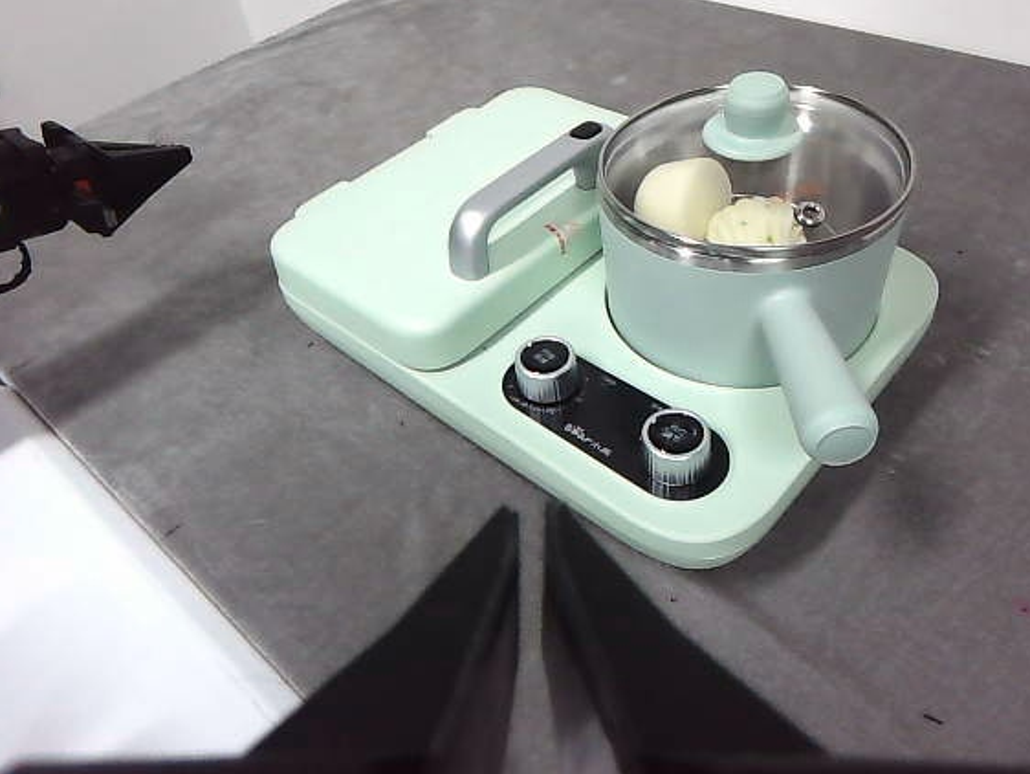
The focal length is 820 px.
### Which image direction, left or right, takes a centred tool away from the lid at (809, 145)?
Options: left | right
left

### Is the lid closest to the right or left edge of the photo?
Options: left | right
right

